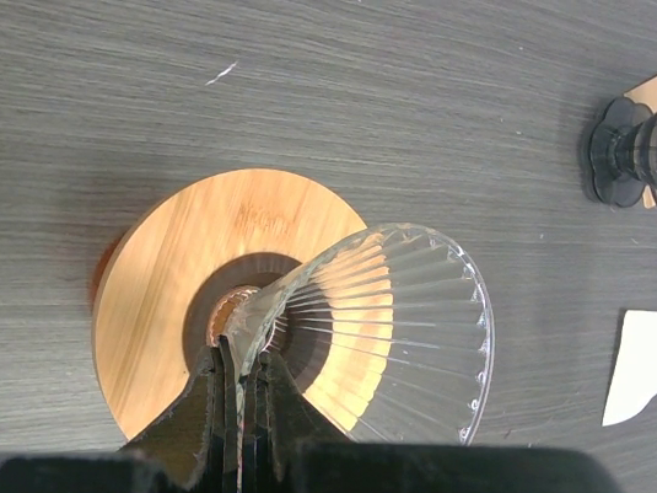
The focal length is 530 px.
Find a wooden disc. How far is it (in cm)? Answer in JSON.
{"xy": [248, 212], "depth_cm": 18.7}
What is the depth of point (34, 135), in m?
0.283
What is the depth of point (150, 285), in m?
0.177
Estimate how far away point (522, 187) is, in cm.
43.8
